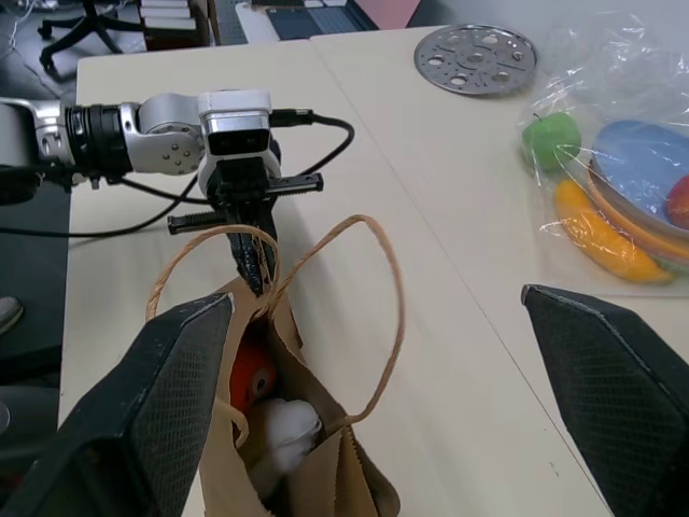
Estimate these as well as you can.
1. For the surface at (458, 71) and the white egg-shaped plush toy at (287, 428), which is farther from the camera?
surface at (458, 71)
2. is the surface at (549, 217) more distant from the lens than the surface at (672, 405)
yes
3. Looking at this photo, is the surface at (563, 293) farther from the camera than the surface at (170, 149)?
no
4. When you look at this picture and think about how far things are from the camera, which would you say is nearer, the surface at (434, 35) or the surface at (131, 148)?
surface at (131, 148)
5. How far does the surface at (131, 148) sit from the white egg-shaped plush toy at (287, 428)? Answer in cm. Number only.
24.8
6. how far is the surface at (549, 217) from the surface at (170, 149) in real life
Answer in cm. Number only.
44.4
